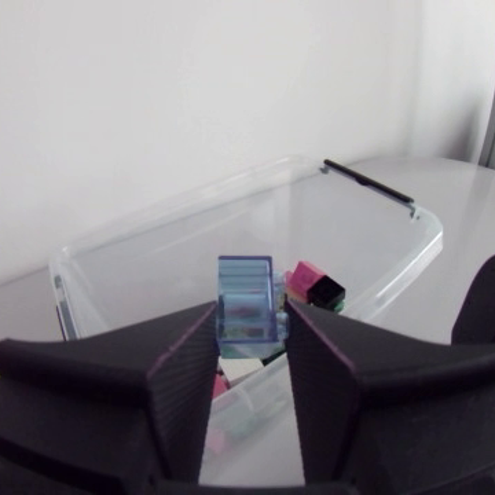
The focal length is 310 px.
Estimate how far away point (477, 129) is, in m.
1.114
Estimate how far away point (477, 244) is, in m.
0.462
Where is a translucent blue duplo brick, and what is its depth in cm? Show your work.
Location: (248, 297)
Edge pixels: (251, 256), (251, 358)
Size in pixels = 358 - 256 = 102 px
True size ~ 3.6 cm
Depth = focal length * true size / size in pixels = 310 * 3.6 / 102 = 10.9 cm
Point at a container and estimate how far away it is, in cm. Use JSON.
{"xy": [377, 226], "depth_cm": 28.2}
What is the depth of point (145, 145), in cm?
47.2
